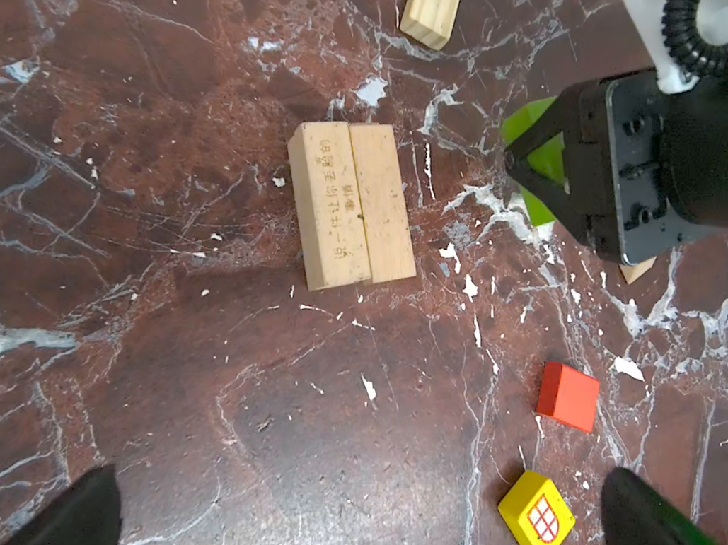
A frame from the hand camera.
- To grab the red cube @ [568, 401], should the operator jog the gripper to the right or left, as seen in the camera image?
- Right
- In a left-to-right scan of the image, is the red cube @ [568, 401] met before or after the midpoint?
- After
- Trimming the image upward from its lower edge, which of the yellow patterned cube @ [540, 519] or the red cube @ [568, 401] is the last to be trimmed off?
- The red cube
